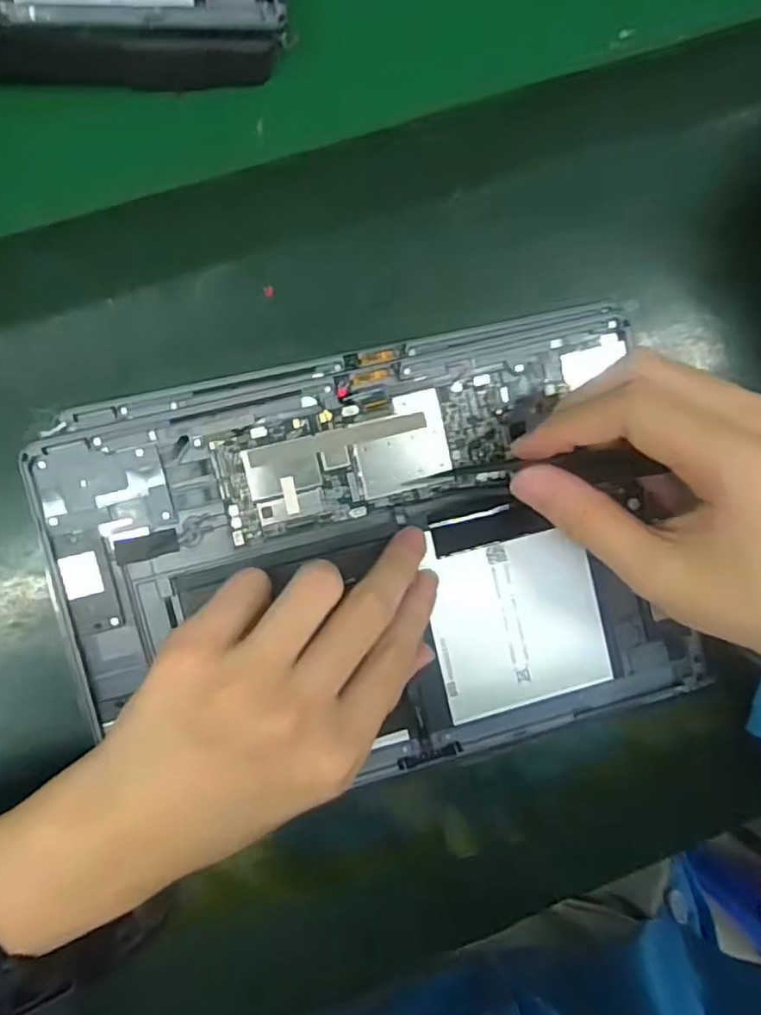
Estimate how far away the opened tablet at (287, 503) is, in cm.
27.2
